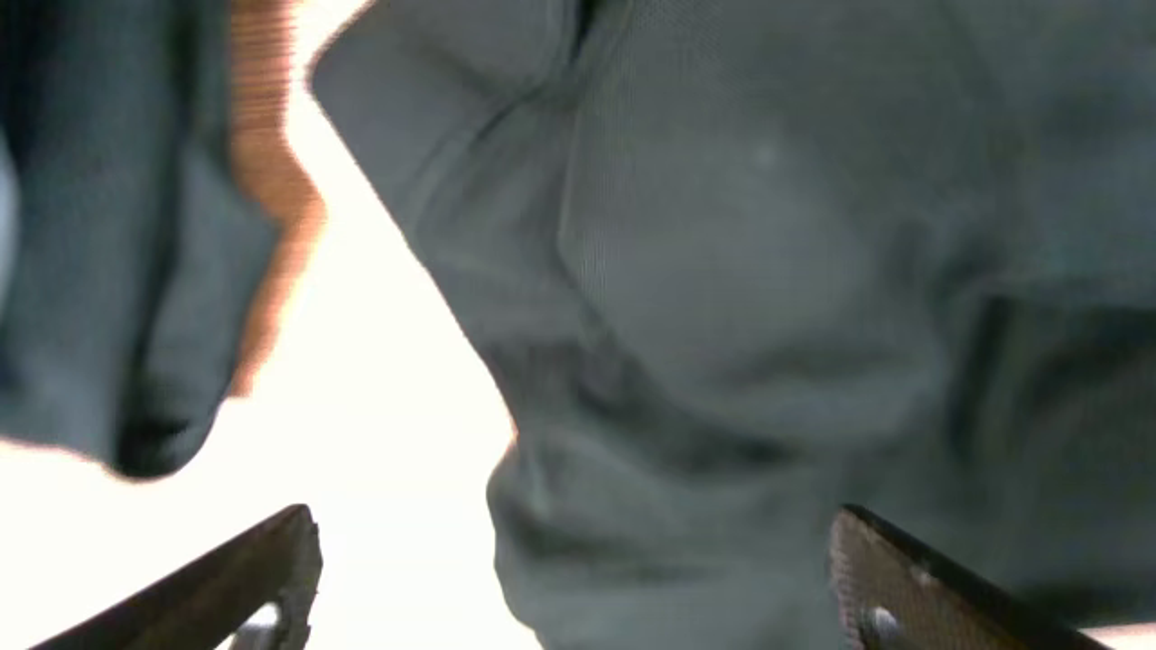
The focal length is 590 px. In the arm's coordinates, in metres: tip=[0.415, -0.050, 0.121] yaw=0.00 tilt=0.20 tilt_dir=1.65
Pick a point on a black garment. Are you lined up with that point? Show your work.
Black garment: at (147, 241)
Spot straight below the gripper: (582, 331)
Error right in the picture ≈ -0.126 m
Error up in the picture ≈ 0.037 m
Picture right, in the arm's axes = (cos(yaw), sin(yaw)) = (cos(0.00), sin(0.00)) = (1.000, 0.000)
Picture up, in the arm's axes = (-sin(yaw), cos(yaw)) = (0.000, 1.000)
Move = error right × picture right + error up × picture up = -0.126 × (1.000, 0.000) + 0.037 × (0.000, 1.000) = (-0.126, 0.037) m
New position = tip + move = (0.415, -0.050) + (-0.126, 0.037) = (0.289, -0.013) m
Distance to move = √((-0.126)² + 0.037²) = 0.131 m
Lined up (within 0.02 m)? 0.131 ≥ 0.02, so no
